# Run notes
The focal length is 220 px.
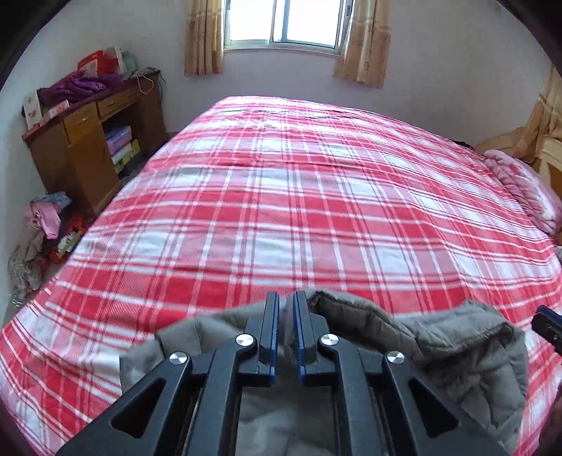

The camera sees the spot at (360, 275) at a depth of 25.9 centimetres.
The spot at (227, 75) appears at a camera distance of 137.4 centimetres.
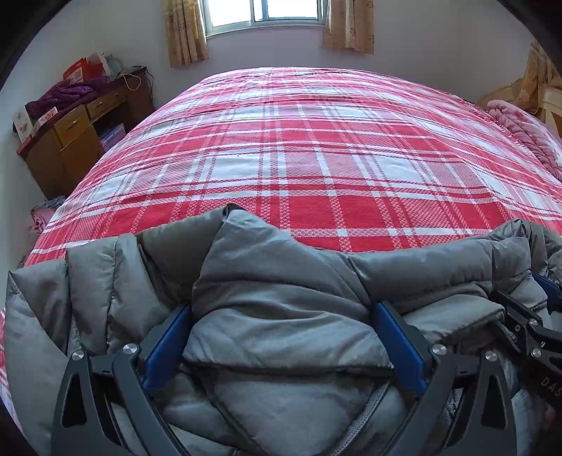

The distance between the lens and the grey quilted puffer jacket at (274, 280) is 8.8 centimetres.
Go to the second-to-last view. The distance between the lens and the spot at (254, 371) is 6.3 centimetres.
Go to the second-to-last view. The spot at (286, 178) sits 38.7 centimetres from the camera.
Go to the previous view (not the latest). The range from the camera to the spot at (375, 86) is 131.3 centimetres.
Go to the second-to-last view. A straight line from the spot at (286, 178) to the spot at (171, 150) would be 32.2 centimetres long.
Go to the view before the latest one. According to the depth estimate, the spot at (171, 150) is 46.3 centimetres from the camera.
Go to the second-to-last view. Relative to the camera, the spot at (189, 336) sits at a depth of 15.9 centimetres.
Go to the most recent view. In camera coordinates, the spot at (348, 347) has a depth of 7.6 centimetres.
